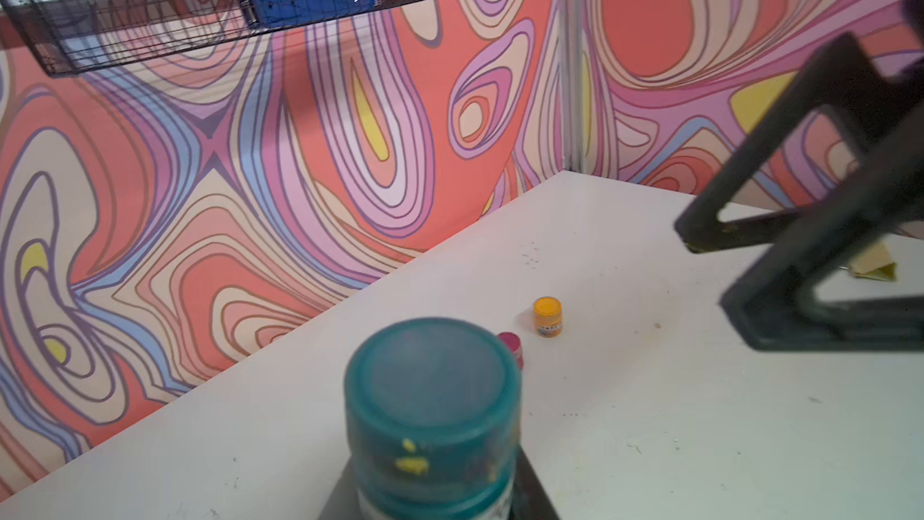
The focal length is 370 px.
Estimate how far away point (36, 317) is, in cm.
42.6
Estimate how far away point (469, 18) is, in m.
0.647
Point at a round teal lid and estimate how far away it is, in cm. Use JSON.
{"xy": [430, 381], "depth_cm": 6.8}
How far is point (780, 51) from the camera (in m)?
0.528
